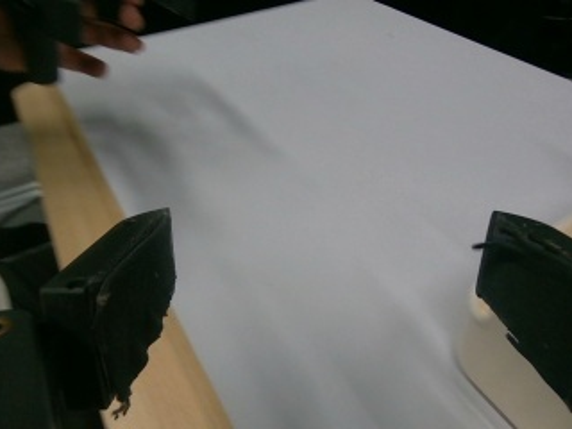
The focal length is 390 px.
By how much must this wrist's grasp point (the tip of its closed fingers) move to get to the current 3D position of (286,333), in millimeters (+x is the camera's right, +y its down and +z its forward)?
(-9, 64, 117)

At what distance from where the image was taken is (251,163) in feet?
1.125

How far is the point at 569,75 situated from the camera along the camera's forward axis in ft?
5.703

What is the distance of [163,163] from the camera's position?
34.3cm

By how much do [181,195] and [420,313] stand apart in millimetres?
199

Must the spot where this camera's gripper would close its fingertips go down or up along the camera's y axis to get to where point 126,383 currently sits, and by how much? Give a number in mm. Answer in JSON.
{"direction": "down", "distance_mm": 24}

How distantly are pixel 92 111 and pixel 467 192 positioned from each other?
0.371 metres

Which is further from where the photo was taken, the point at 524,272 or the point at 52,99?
the point at 52,99

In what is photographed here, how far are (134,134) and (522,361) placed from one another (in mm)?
352

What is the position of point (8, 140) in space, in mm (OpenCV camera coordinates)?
(-1040, -277, 1444)

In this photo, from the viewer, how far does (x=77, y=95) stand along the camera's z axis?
0.425 m

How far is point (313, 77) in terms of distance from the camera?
0.453 m

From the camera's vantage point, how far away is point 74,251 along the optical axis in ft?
0.966

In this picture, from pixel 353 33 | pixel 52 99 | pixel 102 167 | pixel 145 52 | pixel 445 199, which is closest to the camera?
pixel 445 199

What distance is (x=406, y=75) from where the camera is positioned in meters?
0.455

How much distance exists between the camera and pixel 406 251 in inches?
10.71

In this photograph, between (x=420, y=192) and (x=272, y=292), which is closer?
(x=272, y=292)

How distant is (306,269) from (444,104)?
0.862ft

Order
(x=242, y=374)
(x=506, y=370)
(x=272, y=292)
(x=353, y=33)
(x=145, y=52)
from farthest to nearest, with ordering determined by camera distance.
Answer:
(x=353, y=33)
(x=145, y=52)
(x=272, y=292)
(x=242, y=374)
(x=506, y=370)

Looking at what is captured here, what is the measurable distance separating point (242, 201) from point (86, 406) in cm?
24.9

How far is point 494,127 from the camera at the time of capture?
37.9 centimetres

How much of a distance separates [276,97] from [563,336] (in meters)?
0.388

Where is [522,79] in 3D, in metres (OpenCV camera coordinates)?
(0.276, -0.157, 0.448)

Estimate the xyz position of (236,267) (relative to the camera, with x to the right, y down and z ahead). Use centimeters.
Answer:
(-3.3, 3.6, 26.3)

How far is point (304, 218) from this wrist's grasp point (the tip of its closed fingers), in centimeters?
18.3

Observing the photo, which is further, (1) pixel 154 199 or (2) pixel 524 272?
(1) pixel 154 199

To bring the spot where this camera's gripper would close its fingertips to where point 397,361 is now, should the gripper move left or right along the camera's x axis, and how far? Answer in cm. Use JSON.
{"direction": "right", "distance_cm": 5.3}
